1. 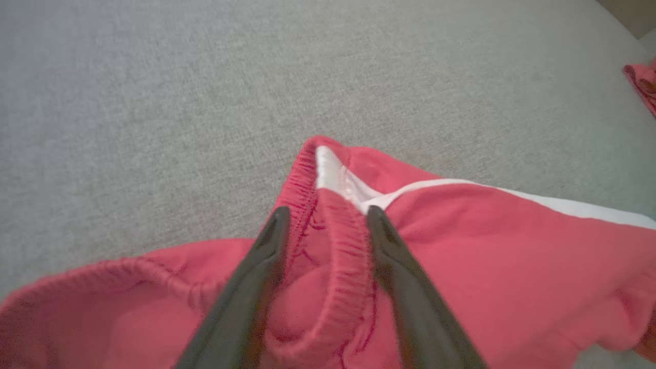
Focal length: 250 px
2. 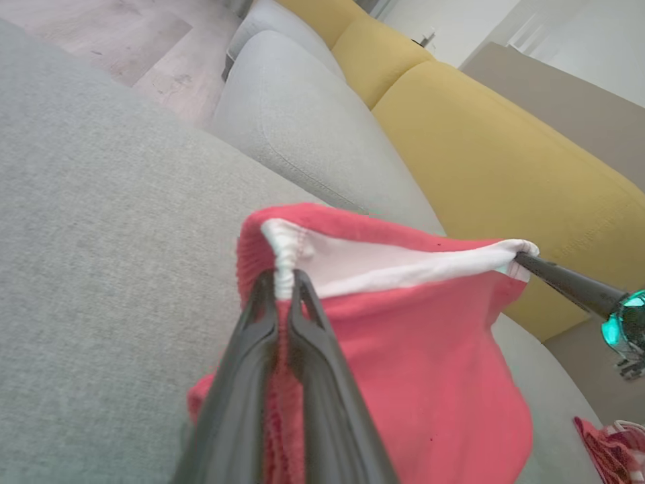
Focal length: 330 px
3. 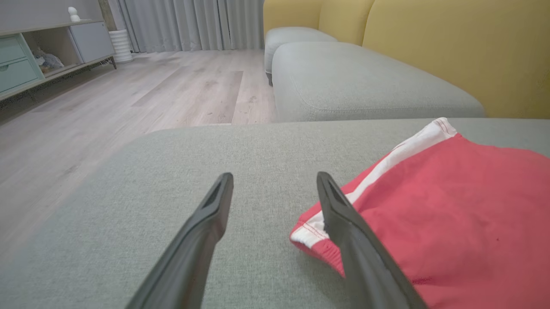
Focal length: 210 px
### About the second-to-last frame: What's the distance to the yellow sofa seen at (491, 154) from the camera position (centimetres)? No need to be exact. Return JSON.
{"estimate_cm": 92}

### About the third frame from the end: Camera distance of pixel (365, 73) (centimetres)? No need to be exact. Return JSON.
{"estimate_cm": 16}

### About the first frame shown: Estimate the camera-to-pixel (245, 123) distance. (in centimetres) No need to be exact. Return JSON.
{"estimate_cm": 13}

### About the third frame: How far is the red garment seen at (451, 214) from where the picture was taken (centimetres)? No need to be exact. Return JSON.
{"estimate_cm": 17}

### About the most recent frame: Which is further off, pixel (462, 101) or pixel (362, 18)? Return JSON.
{"estimate": "pixel (362, 18)"}

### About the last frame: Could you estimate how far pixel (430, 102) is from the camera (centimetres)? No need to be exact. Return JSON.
{"estimate_cm": 55}

